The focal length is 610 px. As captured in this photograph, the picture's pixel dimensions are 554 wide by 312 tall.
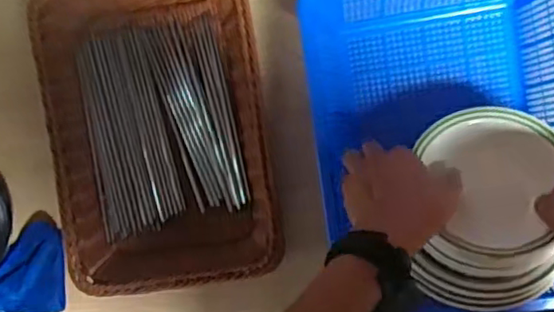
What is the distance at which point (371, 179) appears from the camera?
0.52 metres

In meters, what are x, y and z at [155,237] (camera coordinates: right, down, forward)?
(-0.139, 0.093, 0.684)

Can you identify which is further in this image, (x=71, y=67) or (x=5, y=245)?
(x=5, y=245)

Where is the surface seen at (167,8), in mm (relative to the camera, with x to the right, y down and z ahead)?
(-124, -166, 697)

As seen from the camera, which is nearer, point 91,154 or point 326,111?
point 326,111

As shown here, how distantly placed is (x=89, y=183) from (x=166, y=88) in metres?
0.14

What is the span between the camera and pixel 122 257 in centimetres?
68.0

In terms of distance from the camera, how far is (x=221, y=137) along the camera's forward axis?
0.69 meters

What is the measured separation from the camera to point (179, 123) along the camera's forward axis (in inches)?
27.32

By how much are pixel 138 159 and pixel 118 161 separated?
0.02 m

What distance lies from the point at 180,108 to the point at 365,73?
0.696 feet

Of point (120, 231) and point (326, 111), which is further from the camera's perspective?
point (120, 231)

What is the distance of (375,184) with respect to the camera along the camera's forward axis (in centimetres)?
51.1

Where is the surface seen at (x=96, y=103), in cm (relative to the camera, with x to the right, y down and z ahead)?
(-20.3, -5.9, 68.4)

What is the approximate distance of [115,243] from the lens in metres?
0.69

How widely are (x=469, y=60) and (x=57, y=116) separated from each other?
45.6 cm

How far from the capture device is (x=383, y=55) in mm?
684

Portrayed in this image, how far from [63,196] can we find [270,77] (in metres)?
0.27

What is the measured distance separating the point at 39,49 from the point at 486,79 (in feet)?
1.59

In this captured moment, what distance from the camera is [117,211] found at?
68.8cm

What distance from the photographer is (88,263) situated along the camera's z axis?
0.67 metres
